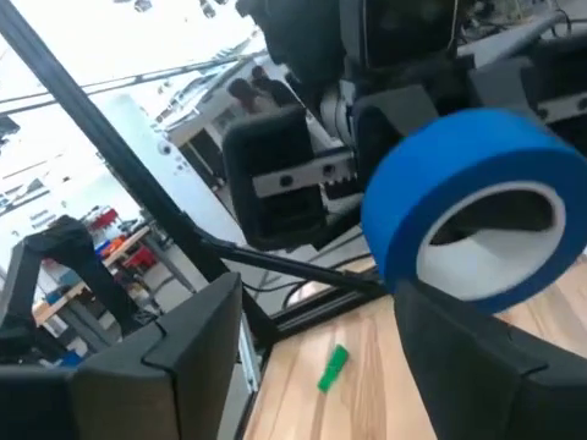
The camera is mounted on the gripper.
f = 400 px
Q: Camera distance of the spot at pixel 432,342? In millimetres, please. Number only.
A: 86
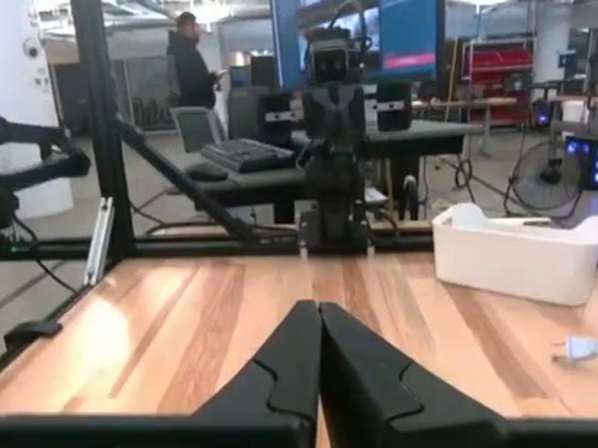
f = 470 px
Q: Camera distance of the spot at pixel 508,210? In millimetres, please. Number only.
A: 3782
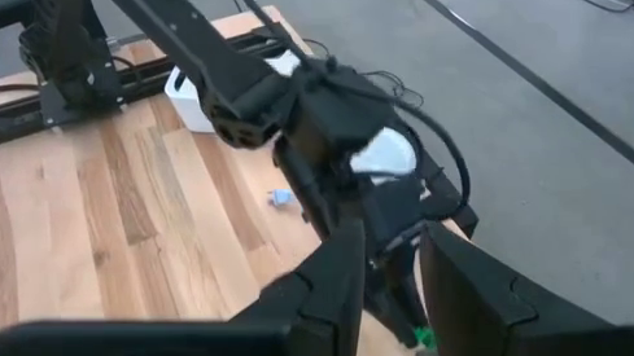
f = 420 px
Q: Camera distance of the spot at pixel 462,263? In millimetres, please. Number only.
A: 78
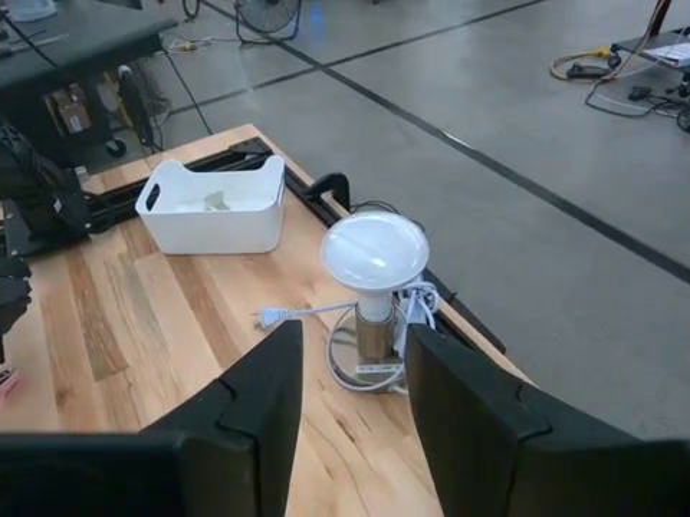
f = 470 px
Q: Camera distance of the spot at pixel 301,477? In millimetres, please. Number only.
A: 430
